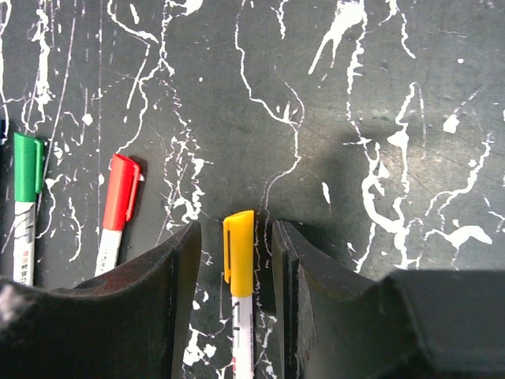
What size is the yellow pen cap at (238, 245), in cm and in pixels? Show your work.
Physical span ≈ 4.1 cm
Edge pixels: (238, 213), (238, 296)
Span in the image = 296 - 213 = 83 px
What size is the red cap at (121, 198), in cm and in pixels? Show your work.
Physical span ≈ 4.1 cm
Edge pixels: (117, 229), (127, 157)
Span in the image = √((127 - 117)² + (229 - 157)²) = 73 px
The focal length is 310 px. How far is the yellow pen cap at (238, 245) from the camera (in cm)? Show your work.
Distance = focal length · physical span / span in the image = 310 · 4.1 / 83 = 15.3 cm
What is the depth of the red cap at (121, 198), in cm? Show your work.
Distance = focal length · physical span / span in the image = 310 · 4.1 / 73 = 17.4 cm
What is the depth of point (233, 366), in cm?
16.2
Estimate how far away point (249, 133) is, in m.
0.15
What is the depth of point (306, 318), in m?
0.08
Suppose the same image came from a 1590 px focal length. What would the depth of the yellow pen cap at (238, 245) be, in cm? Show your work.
Distance = focal length · physical span / span in the image = 1590 · 4.1 / 83 = 78.5 cm
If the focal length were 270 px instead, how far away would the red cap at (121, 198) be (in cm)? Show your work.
Distance = focal length · physical span / span in the image = 270 · 4.1 / 73 = 15.2 cm
